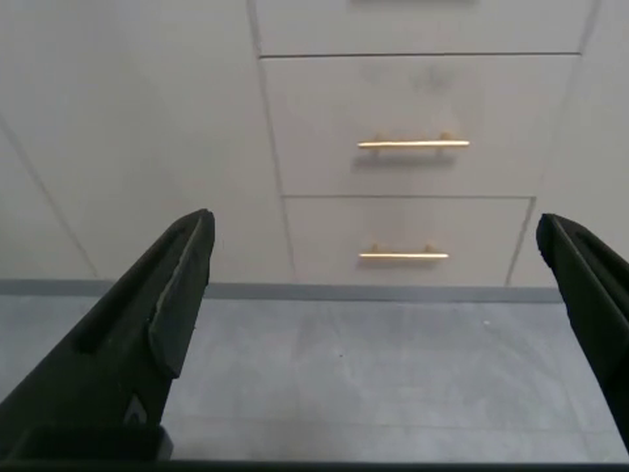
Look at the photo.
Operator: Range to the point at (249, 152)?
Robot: Depth: 68.7 cm.
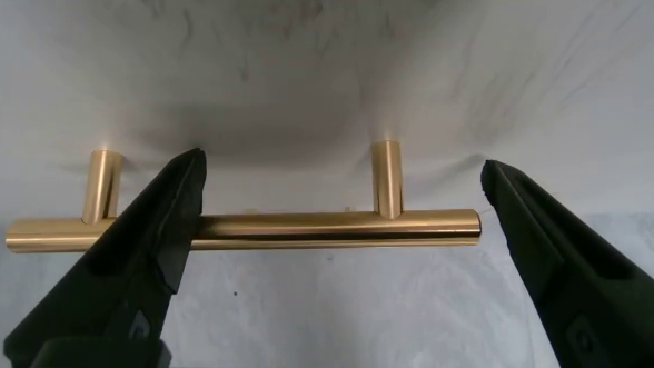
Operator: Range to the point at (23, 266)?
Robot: Depth: 53.6 cm.
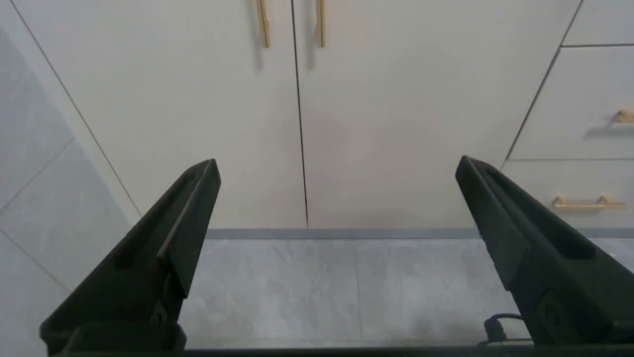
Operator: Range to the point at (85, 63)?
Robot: Depth: 51.6 cm.
